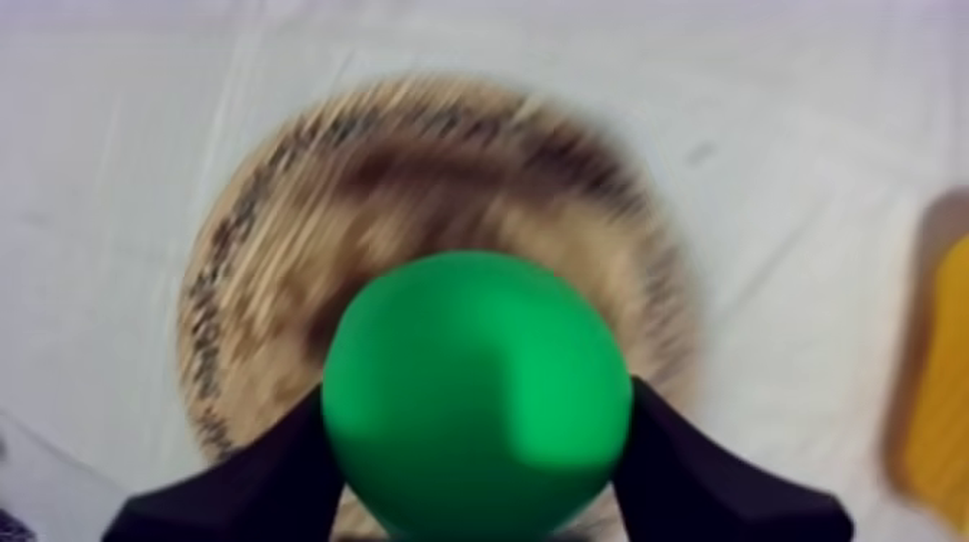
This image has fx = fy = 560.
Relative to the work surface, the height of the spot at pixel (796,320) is 0 mm.
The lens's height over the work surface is 306 mm.
